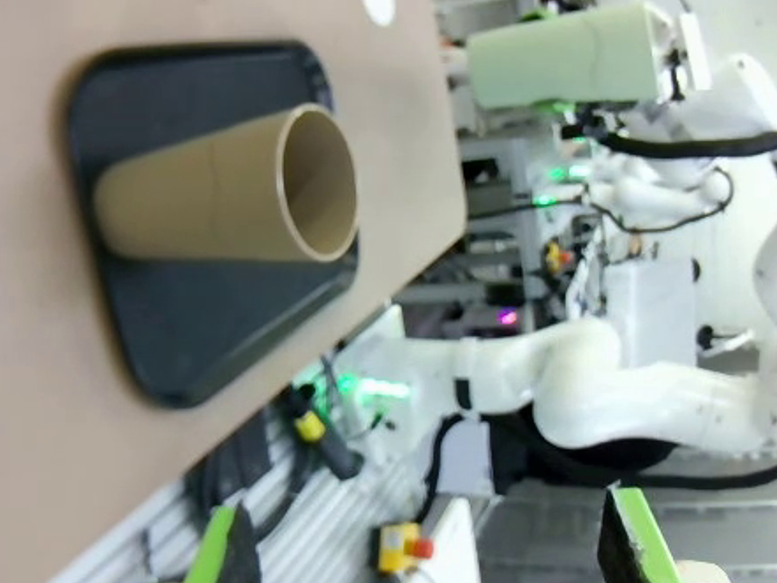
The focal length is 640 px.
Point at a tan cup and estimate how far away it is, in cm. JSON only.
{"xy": [259, 189], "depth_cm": 31.5}
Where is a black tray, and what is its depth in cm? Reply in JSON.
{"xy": [196, 321], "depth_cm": 48.0}
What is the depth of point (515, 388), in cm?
88.6
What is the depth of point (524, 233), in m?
2.196
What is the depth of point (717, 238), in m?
4.518
